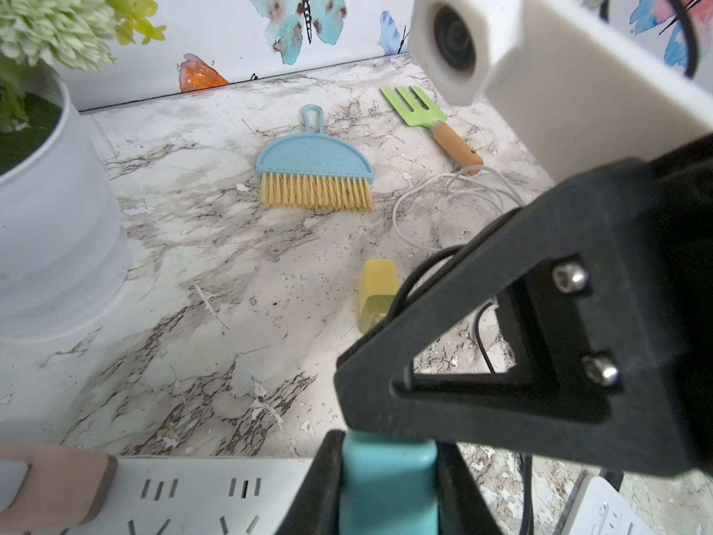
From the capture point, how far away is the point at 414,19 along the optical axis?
7.7cm

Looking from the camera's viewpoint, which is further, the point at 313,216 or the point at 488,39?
the point at 313,216

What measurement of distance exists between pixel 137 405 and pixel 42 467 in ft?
0.246

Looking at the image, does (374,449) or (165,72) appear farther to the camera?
(165,72)

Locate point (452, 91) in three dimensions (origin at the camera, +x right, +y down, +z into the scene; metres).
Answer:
(0.027, -0.045, 0.081)

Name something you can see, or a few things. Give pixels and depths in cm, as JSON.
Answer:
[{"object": "white power strip", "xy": [204, 491], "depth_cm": 16.6}, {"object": "teal charger block", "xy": [387, 491], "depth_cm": 6.6}]

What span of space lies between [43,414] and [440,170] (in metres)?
0.394

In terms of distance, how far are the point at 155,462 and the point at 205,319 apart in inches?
3.52

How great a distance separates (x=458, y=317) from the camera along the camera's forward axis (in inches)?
2.33

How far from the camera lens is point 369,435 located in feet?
0.242

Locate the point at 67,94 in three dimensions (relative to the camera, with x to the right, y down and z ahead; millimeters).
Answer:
(-145, -82, 166)

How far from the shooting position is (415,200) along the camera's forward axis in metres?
0.338

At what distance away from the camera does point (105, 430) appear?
19.3cm

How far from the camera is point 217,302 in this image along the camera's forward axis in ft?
0.794

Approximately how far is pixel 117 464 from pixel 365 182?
10.89 inches

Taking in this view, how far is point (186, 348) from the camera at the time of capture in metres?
0.222

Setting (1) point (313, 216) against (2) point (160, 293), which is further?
(1) point (313, 216)

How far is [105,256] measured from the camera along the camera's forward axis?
207 mm
